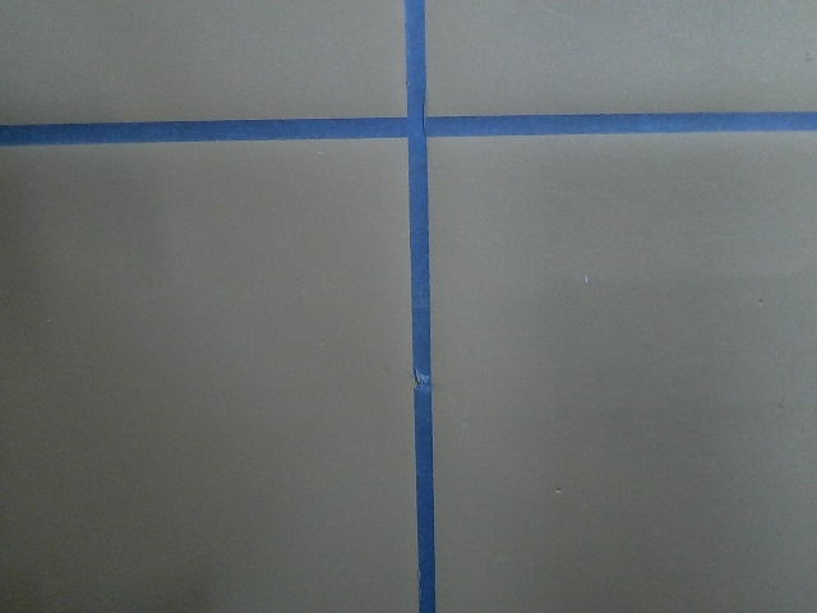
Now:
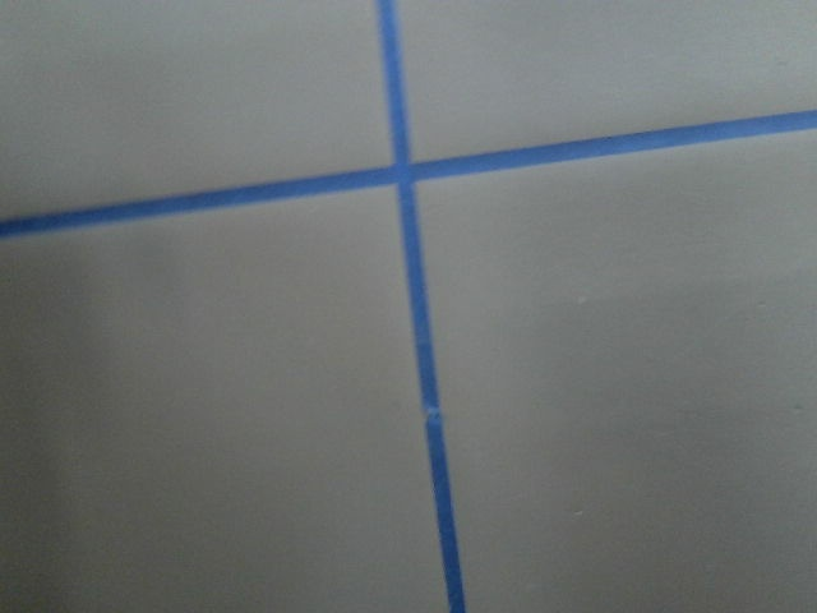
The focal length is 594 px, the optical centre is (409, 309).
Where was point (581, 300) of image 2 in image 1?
[584, 279]
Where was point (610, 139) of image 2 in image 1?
[634, 116]
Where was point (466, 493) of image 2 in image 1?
[447, 464]
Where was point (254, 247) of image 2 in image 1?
[248, 188]
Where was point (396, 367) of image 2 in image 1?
[389, 331]
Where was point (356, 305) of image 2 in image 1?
[353, 262]
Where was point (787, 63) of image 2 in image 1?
[813, 59]
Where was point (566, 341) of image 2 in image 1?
[564, 319]
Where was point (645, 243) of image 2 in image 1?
[654, 227]
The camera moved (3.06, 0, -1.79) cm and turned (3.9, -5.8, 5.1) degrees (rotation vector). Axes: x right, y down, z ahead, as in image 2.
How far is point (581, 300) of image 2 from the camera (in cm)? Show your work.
Same point in image 1: (584, 279)
Lens distortion: small
With the camera's turn undone = (584, 279) rotated by (-3.9, 5.8, -5.1) degrees = (649, 300)
Disparity in x = 649 − 581 = 68 px
Pixels from centre = 649 − 409 = 240 px
Depth = (focal length × move right − pixels from centre × move ahead) ÷ disparity = (594 × 3.06 − 240 × (-1.79)) ÷ 68 = (1817.64 − (-429.6)) ÷ 68 = 2247.24 ÷ 68 = 33.0 cm
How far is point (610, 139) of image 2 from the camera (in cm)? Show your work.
Same point in image 1: (634, 116)
Lens distortion: small
With the camera's turn undone = (634, 116) rotated by (-3.9, 5.8, -5.1) degrees = (683, 130)
Disparity in x = 683 − 610 = 73 px
Pixels from centre = 683 − 409 = 274 px
Depth = (focal length × move right − pixels from centre × move ahead) ÷ disparity = (594 × 3.06 − 274 × (-1.79)) ÷ 73 = (1817.64 − (-490.46)) ÷ 73 = 2308.1 ÷ 73 = 31.6 cm
